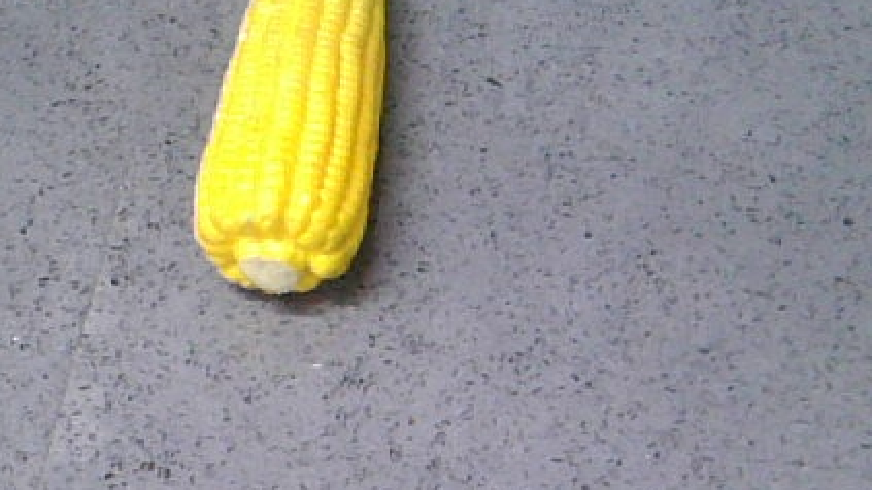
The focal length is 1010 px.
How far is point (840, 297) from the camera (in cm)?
31.4
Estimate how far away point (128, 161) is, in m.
0.350
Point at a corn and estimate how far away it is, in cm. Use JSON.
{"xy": [285, 180], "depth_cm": 28.5}
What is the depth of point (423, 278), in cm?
32.1
